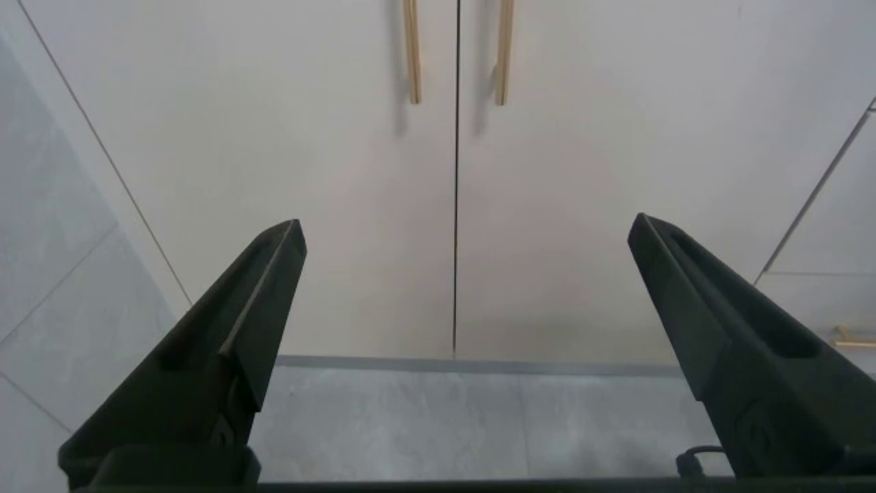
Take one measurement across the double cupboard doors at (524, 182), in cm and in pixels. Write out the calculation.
Actual span ≈ 81.1 cm
Edge pixels: (125, 182), (816, 182)
Span in the image = 816 - 125 = 691 px
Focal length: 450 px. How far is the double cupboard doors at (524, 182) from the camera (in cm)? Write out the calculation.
Depth = focal length · actual span / span in the image = 450 · 81.1 / 691 = 52.8 cm
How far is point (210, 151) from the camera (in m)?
0.501
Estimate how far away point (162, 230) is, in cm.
57.9
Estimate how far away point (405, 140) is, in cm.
48.3
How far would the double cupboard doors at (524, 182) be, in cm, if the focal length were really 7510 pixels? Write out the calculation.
Depth = focal length · actual span / span in the image = 7510 · 81.1 / 691 = 881.4 cm
